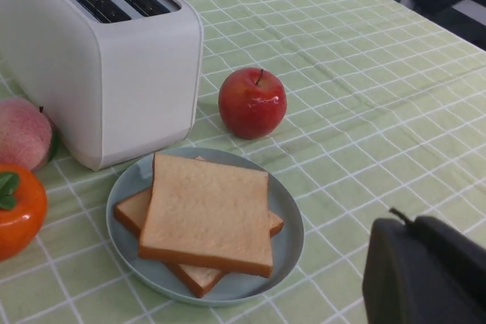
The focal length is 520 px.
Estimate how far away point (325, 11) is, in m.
0.931
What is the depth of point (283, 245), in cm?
48.5
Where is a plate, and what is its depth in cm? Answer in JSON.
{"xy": [239, 287], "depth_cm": 44.1}
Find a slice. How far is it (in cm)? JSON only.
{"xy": [207, 221], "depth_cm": 45.4}
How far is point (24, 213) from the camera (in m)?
0.412
